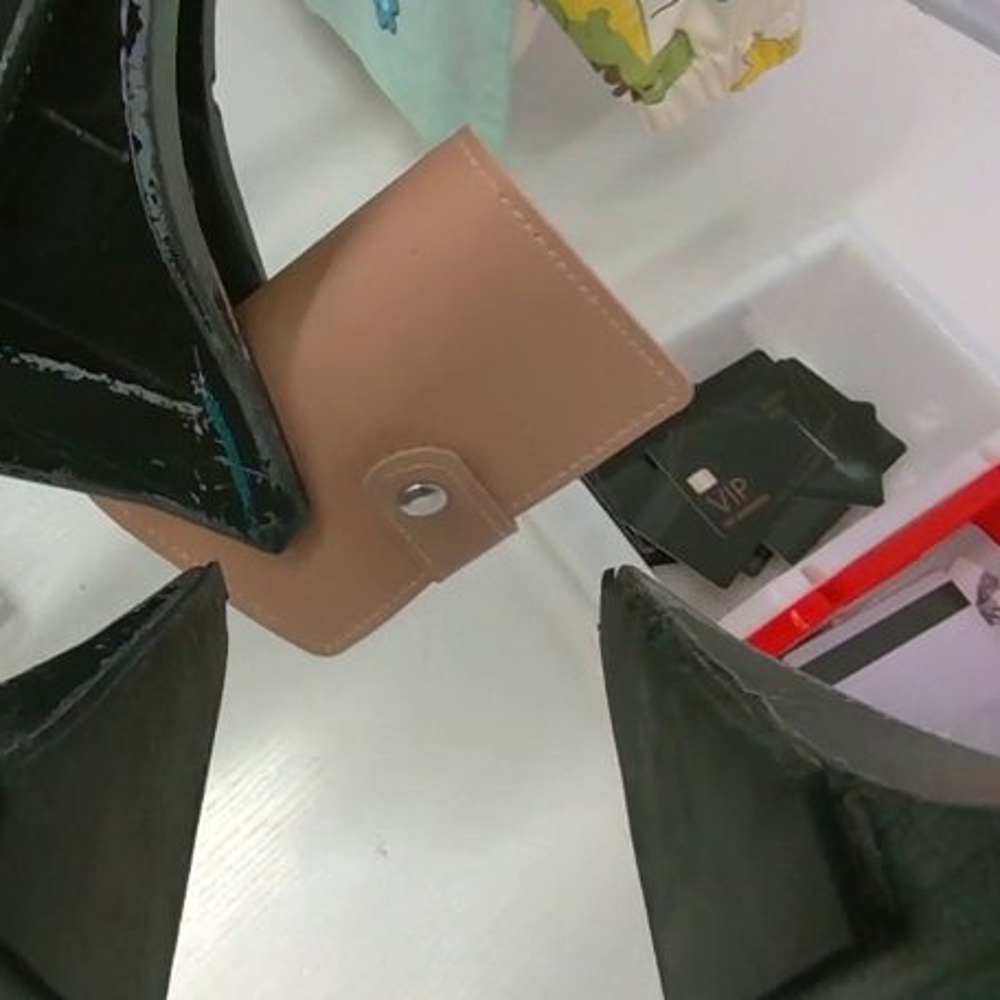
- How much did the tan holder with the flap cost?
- The photo doesn't show what it cost, so I can't tell.
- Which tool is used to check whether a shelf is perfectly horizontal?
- A spirit level
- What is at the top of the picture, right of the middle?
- Fabric with a colourful print
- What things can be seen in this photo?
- A tan wallet-like holder, black cards in a clear plastic bin, some patterned fabric, a bin with a red edge and dark gripper jaws on a white surface.
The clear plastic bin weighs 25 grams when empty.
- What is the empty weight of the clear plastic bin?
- 25 grams
- What is the fingertip distance to the metal snap at 424,498? Roughly is fine. Tell me briefly.
- About 4 centimetres from the metal snap at 424,498.
